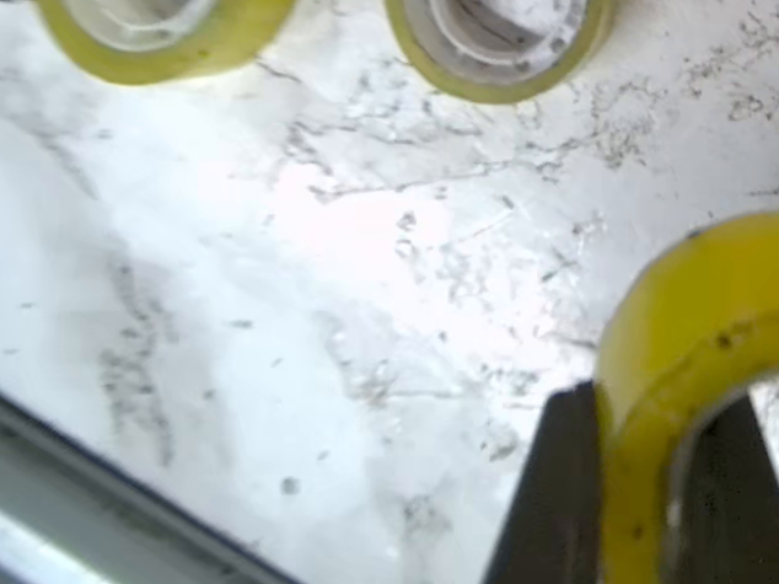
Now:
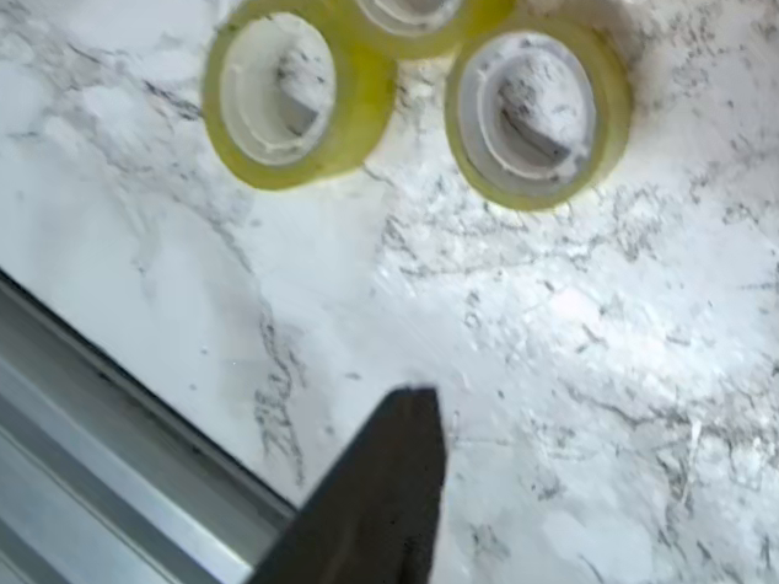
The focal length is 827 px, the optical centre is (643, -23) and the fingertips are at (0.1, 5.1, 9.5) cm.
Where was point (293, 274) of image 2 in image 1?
[157, 199]
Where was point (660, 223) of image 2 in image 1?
[651, 121]
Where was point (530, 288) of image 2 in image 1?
[482, 205]
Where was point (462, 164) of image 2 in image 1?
[405, 45]
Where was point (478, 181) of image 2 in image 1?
[427, 66]
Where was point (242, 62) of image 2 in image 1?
out of view
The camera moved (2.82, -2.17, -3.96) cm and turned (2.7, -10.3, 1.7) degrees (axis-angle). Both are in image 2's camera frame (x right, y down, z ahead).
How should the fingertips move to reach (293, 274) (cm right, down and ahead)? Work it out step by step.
Match in image 1: (157, 199)
Lens distortion: small
Corrected for the turn = (157, 199) rotated by (-2.7, 10.3, -1.7) degrees = (341, 233)
Shift in x = 341 - 293 = 48 px
Pixels from centre = 341 - 643 = -302 px
Depth = (focal length * move right - pixels from centre * move ahead) / shift = (827 * 2.82 - (-302) * (-3.96)) / 48 = (2332.14 - 1195.92) / 48 = 1136.22 / 48 = 23.7 cm
Right of the camera ≈ -10.0 cm
Down from the camera ≈ 8.0 cm
Offset = (right, down, depth) - fingertips = (-10.0, 8.0, 23.7) - (0.1, 5.1, 9.5) = (-10.1, 2.9, 14.2) cm
Between the fingers? no
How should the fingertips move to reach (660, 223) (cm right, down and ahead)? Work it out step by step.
Match in image 1: (651, 121)
Lens distortion: small
Corrected for the turn = (651, 121) rotated by (-2.7, 10.3, -1.7) degrees = (807, 162)
Shift in x = 807 - 660 = 147 px
Pixels from centre = 807 - 643 = 164 px
Depth = (focal length * move right - pixels from centre * move ahead) / shift = (827 * 2.82 - 164 * (-3.96)) / 147 = (2332.14 - (-649.44)) / 147 = 2981.58 / 147 = 20.3 cm
Right of the camera ≈ 0.4 cm
Down from the camera ≈ 5.6 cm
Offset = (right, down, depth) - fingertips = (0.4, 5.6, 20.3) - (0.1, 5.1, 9.5) = (0.3, 0.5, 10.8) cm
Between the fingers? no
